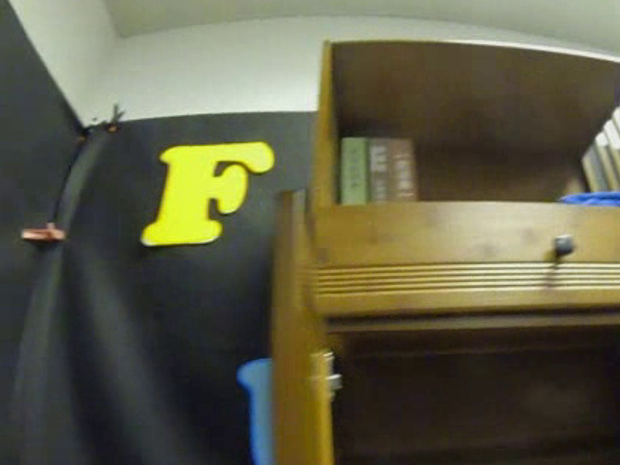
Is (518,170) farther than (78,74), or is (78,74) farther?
(78,74)

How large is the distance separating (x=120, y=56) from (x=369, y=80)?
6.668ft

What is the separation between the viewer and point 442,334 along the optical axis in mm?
514

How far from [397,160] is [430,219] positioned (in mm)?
366

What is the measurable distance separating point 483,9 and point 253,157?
1852 millimetres

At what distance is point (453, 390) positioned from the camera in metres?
0.74

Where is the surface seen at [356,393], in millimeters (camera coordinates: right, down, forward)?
(77, 314, 767)

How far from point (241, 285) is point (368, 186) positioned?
36.5 cm

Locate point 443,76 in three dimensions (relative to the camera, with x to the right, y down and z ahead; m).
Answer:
(0.241, -0.363, 0.866)

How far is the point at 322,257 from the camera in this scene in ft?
1.75

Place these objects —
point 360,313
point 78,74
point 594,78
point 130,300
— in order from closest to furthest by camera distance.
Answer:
1. point 360,313
2. point 594,78
3. point 130,300
4. point 78,74

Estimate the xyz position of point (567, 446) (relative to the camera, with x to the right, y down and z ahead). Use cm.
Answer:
(45.2, 41.3, 65.7)

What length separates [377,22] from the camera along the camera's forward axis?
2.38 metres

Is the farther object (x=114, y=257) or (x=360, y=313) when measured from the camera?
(x=114, y=257)

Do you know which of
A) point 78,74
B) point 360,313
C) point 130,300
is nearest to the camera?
point 360,313

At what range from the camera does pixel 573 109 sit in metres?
0.88

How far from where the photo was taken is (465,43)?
0.79 meters

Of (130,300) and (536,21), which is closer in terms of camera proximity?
(130,300)

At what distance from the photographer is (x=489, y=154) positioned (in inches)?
41.28

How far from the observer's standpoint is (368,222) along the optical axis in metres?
0.56

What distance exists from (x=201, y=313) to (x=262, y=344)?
0.503ft

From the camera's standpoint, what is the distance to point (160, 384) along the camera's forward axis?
890 mm

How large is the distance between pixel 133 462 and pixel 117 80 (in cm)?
210.0
